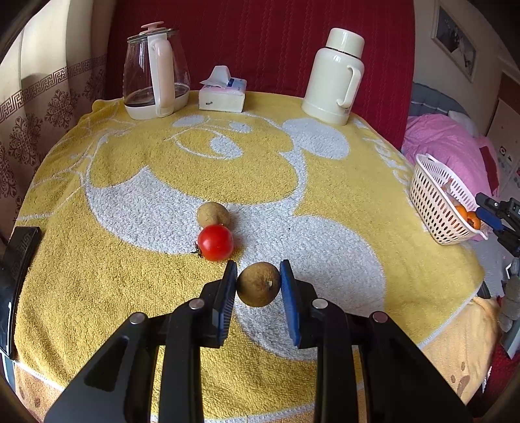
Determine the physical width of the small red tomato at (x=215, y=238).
My estimate is 2.8cm.
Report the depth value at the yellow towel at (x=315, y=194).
23.3cm or so.
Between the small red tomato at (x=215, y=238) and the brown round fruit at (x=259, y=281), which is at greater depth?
My answer is the small red tomato.
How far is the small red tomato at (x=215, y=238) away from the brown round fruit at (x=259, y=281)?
About 5.4cm apart.
